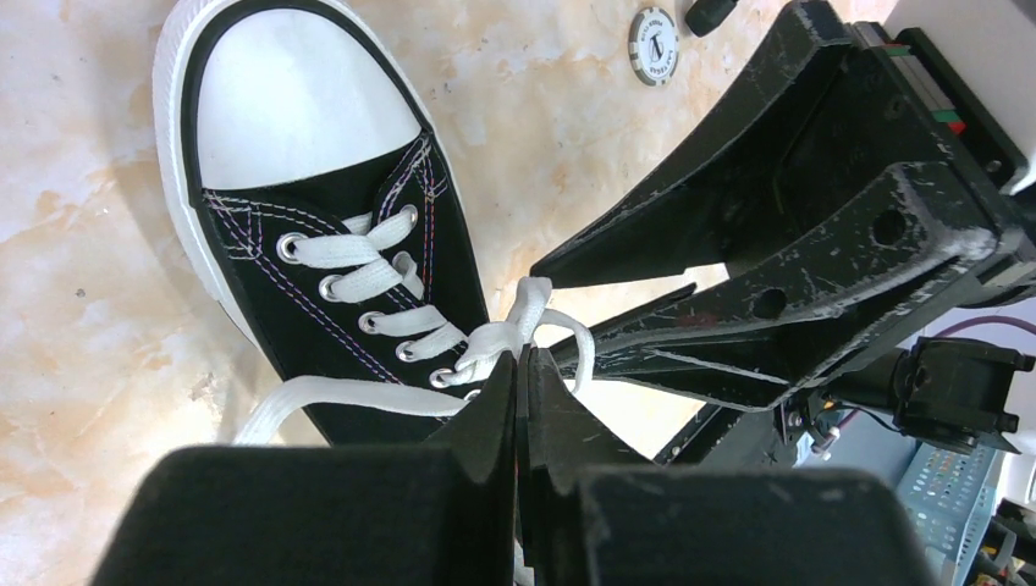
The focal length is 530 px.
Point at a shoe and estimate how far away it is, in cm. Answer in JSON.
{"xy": [314, 200], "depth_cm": 15.2}
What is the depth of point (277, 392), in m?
0.17
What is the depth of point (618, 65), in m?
0.28
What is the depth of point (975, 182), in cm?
10.6
